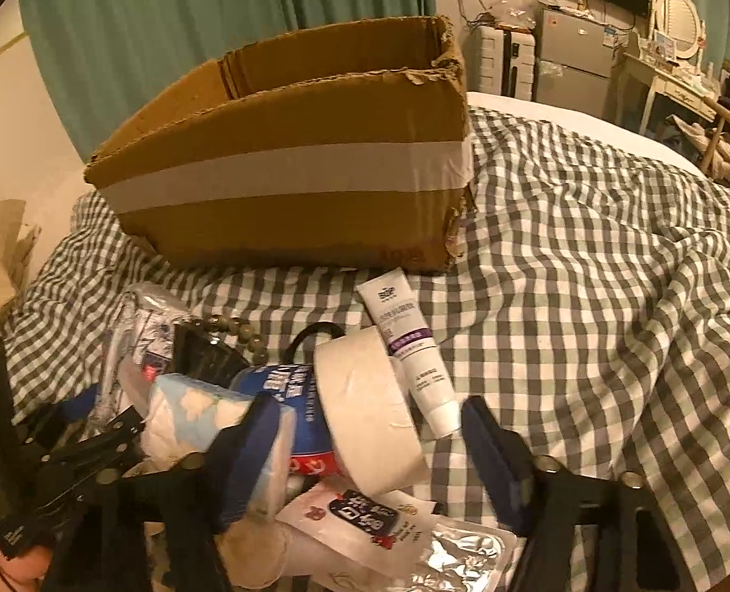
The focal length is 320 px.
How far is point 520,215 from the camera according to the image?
9.06 inches

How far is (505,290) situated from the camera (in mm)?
203

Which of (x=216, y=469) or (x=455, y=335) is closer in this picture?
(x=216, y=469)

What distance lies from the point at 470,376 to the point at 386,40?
0.324m

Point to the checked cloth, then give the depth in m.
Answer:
(606,288), 0.192 m

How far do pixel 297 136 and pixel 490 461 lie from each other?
15.7cm

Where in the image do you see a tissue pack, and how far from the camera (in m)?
(204, 413), 0.120 m

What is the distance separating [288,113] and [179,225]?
131mm

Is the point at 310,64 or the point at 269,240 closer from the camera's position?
the point at 269,240

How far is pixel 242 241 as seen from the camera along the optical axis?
217 millimetres

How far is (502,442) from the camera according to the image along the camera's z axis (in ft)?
0.254

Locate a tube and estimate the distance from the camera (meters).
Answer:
[413, 350], 0.183 meters

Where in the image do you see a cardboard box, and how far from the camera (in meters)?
[287, 173], 0.162 meters

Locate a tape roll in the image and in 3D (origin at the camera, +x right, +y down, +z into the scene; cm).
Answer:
(371, 407), at (0.2, 4.1, 11.2)

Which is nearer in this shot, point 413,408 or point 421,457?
point 421,457

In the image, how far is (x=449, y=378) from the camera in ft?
0.574

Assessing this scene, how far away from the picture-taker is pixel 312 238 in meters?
0.205

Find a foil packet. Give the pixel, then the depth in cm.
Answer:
(449, 569), 11.4 cm

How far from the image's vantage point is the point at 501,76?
1183 millimetres

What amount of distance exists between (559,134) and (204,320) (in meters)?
0.422

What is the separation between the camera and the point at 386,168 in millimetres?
153

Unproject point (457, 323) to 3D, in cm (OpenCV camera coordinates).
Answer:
(5.9, 1.7, 19.8)

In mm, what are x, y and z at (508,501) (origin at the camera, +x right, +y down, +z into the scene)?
(37, 52, 64)
